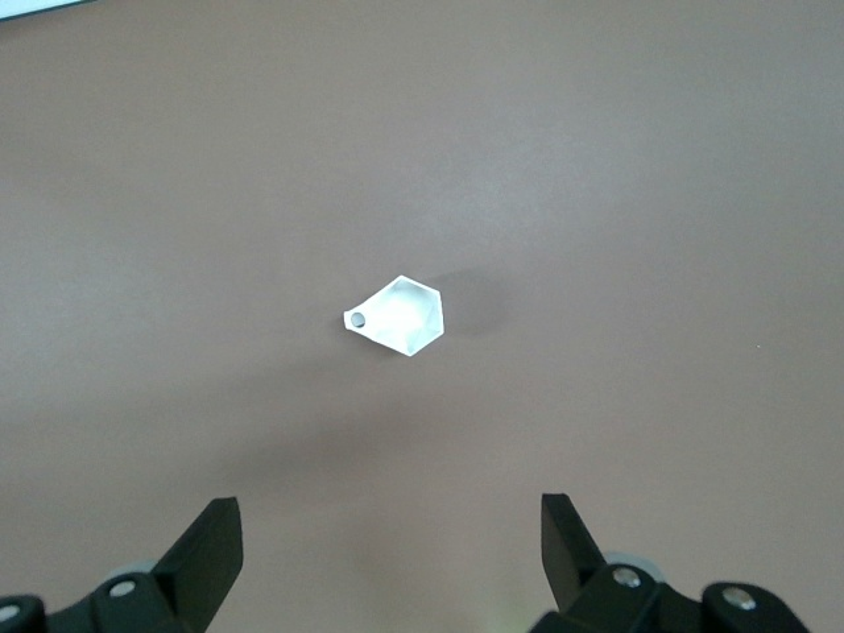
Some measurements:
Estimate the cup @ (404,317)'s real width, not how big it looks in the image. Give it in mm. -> approx. 95mm
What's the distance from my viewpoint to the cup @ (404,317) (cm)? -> approx. 58.1cm
